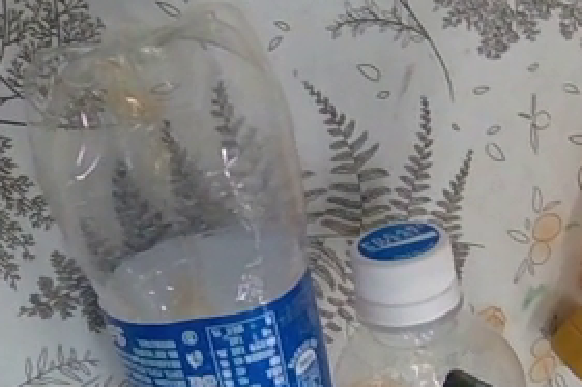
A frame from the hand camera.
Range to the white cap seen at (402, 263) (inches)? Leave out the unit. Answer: 9.0
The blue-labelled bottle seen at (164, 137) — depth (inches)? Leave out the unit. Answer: 8.9
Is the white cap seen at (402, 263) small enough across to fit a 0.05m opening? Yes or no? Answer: yes
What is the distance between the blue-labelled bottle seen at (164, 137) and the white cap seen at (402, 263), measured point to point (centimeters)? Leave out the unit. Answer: 7.6
